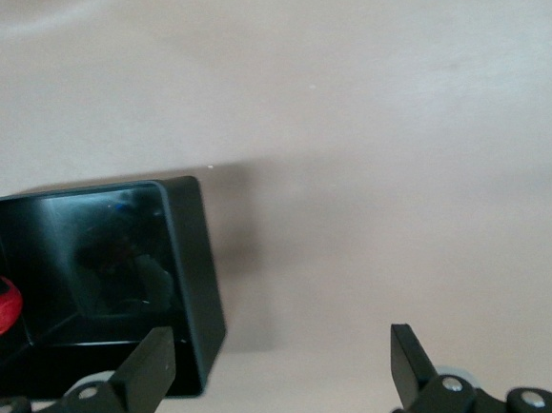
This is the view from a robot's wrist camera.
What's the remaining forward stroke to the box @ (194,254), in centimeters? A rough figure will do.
25 cm
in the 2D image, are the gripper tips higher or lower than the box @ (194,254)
lower
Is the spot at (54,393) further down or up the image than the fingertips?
down
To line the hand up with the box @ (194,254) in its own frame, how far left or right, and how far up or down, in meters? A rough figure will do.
0.11 m to the left / 0.03 m down
